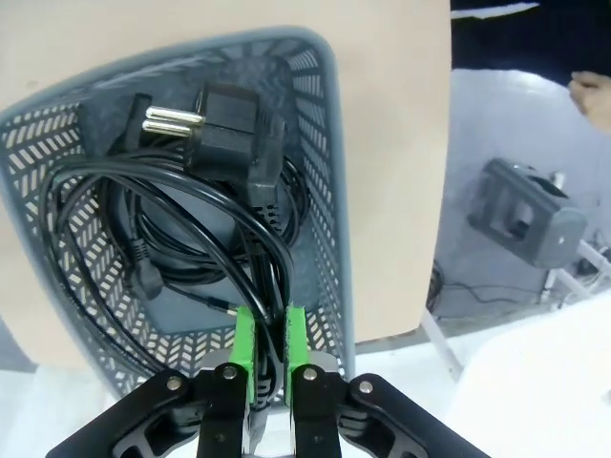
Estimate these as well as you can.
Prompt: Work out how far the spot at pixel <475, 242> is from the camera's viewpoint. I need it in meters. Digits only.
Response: 1.548

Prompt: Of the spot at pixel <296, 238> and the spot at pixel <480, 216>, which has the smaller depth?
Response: spot at pixel <296, 238>

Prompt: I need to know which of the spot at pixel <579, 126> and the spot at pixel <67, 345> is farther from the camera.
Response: spot at pixel <579, 126>

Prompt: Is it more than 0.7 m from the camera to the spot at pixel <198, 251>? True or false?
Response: false

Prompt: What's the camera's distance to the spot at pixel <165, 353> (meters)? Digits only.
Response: 0.372

